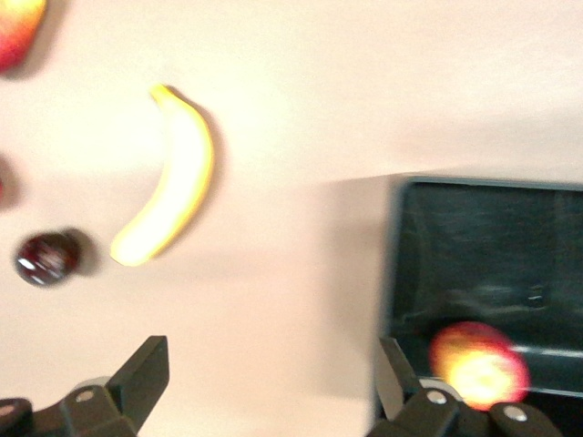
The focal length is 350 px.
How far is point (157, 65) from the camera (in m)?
0.343
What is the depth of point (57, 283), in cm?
37.6
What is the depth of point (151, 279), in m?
0.405
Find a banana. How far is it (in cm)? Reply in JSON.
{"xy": [185, 179], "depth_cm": 33.4}
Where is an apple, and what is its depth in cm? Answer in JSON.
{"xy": [472, 355], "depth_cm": 30.6}
